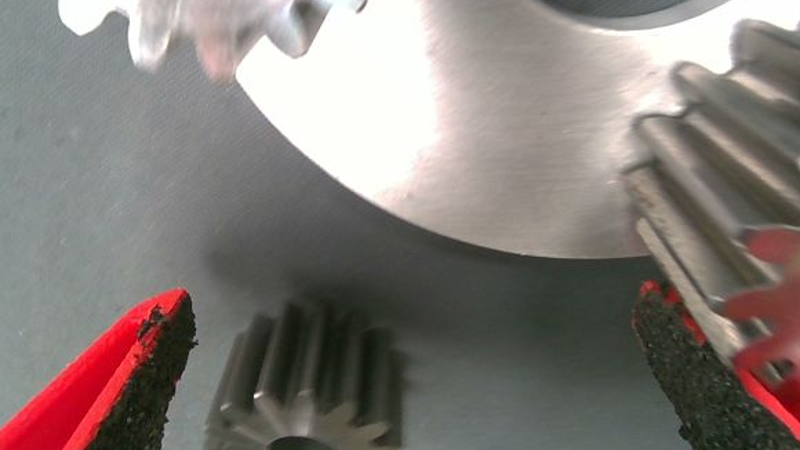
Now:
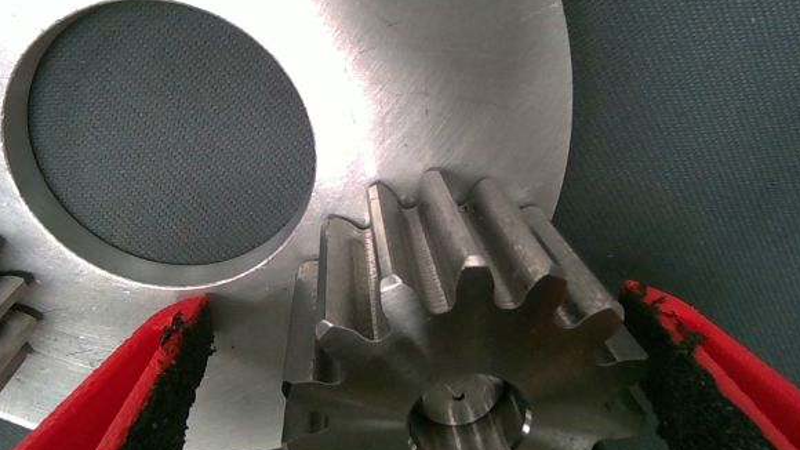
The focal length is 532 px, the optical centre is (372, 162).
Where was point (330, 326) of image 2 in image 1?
moved
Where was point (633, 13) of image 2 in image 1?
out of view
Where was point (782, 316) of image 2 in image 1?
out of view
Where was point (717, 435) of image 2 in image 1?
on the gripper
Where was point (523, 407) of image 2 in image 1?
on the gripper
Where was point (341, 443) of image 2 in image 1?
on the gripper
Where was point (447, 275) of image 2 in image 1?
on the gripper
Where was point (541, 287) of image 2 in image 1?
on the gripper
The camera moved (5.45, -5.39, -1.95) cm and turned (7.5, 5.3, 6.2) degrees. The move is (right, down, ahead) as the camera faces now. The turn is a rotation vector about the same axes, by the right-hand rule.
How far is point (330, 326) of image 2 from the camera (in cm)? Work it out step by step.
In image 1: it moved, so can't triangulate
Depth ≈ 6.8 cm
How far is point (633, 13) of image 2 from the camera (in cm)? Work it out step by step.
In image 1: out of view, so can't triangulate
Depth ≈ 9.3 cm
